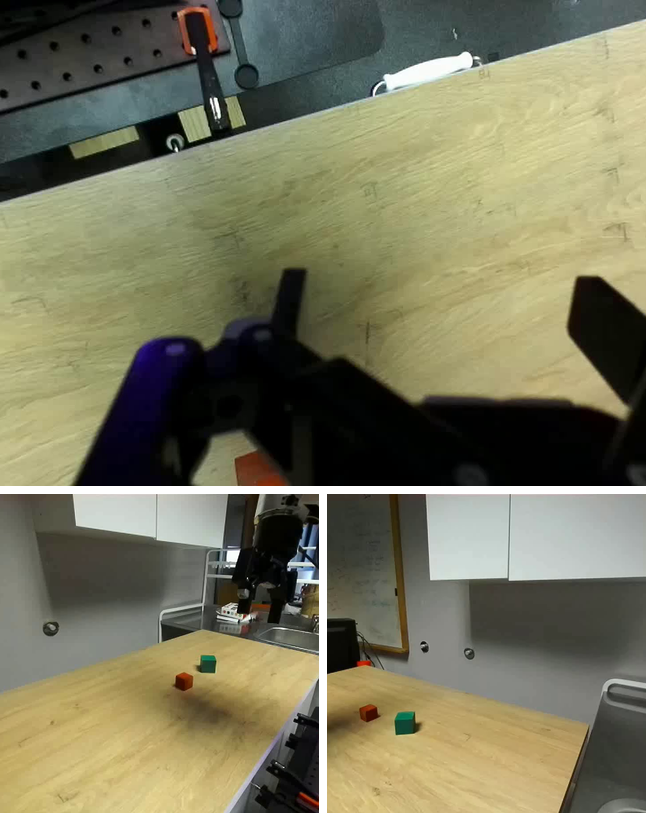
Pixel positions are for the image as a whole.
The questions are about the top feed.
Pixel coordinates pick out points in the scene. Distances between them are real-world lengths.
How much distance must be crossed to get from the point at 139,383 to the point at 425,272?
0.395 m

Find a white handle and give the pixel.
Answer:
[428, 70]

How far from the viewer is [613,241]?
0.522m

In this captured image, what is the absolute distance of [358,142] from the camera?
427 millimetres

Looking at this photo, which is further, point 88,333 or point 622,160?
point 622,160

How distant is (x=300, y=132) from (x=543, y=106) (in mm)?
239

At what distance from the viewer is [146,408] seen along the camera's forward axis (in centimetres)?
9.0

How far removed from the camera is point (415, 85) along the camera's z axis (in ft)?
1.414

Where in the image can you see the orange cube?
(257, 471)

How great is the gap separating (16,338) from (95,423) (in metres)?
0.093

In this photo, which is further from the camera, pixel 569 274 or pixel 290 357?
pixel 569 274

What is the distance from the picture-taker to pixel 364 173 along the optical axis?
0.433m

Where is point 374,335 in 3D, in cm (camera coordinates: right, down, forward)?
(4.8, 8.8, 46.7)

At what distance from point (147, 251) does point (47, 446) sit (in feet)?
0.585

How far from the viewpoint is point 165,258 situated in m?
0.403

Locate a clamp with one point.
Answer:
[205,73]

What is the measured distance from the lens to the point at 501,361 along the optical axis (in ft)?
1.686

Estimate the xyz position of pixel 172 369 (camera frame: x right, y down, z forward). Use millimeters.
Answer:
(-31, 26, 101)

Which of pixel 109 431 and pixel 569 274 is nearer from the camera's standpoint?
pixel 109 431

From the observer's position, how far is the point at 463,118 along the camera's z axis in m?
0.448
